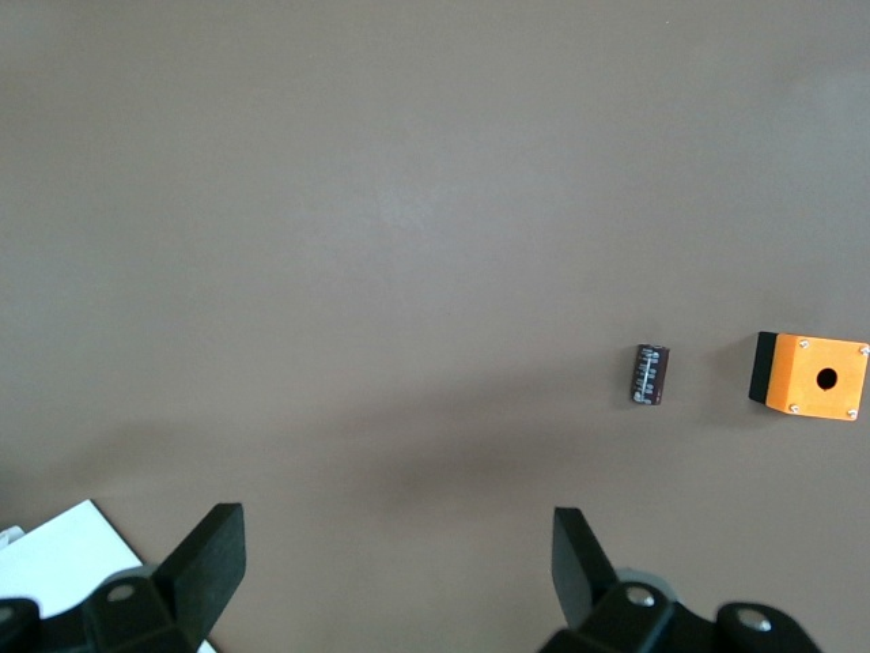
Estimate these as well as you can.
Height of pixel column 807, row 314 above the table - 0.0 centimetres
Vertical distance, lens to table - 56.5 centimetres
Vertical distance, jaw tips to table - 40.8 centimetres
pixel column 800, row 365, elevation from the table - 5.9 centimetres
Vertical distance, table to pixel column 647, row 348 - 1.7 centimetres
